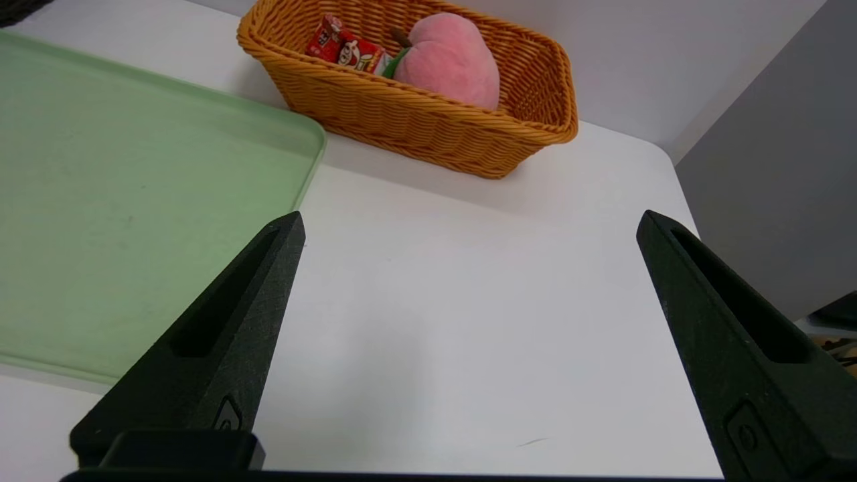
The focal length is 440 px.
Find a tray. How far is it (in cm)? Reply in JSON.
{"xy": [152, 165], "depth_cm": 34.1}
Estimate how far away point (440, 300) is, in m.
0.332
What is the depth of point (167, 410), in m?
0.063
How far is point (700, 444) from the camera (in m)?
0.310
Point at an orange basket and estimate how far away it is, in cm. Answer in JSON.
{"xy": [474, 139], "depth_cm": 37.9}
